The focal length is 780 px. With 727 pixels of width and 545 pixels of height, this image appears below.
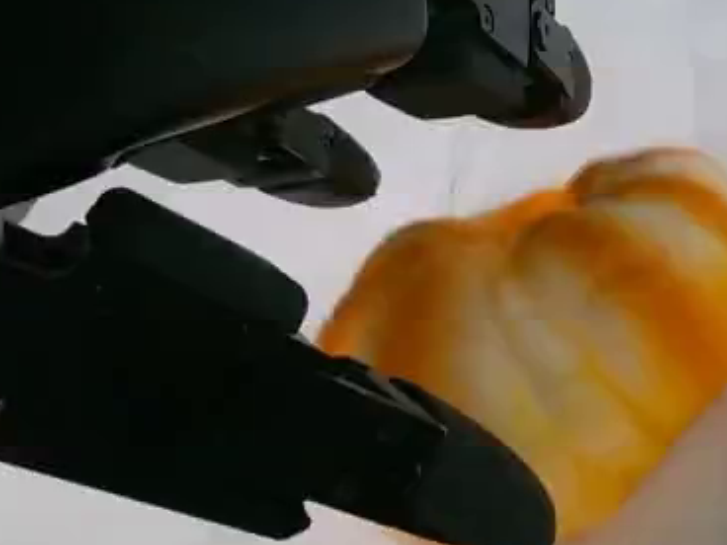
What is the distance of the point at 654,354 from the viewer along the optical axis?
0.141 metres

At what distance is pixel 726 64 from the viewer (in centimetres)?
21.9

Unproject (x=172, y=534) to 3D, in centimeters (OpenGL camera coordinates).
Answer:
(-6.0, -8.3, -25.4)

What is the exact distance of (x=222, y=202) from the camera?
405 mm

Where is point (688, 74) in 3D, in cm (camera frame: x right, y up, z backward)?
(9.9, 6.1, -22.7)

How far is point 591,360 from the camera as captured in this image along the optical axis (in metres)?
0.140

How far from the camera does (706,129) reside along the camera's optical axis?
207mm

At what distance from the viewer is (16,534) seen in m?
0.325

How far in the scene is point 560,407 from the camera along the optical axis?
0.139m

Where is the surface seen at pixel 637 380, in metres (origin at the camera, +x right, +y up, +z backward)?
(0.050, -0.020, -0.139)

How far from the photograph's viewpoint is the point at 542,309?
144mm

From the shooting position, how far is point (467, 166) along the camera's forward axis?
278 mm
